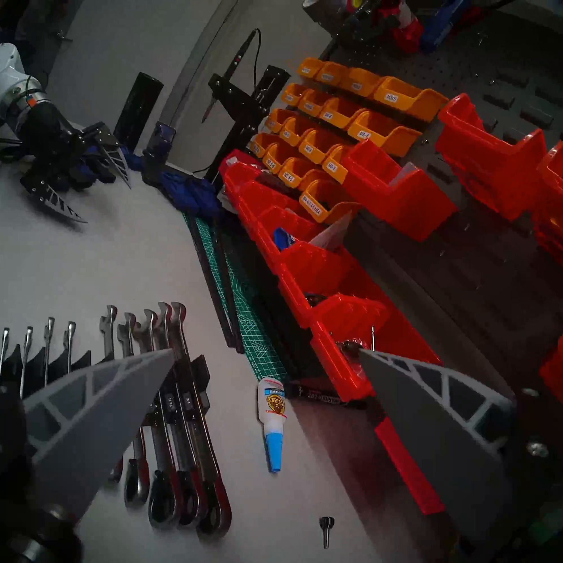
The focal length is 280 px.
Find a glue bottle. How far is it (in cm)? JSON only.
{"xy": [271, 417], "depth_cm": 30.3}
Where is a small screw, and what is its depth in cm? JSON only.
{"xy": [325, 529], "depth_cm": 24.2}
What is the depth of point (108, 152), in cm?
37.4
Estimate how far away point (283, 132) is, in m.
0.632
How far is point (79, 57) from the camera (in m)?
1.471
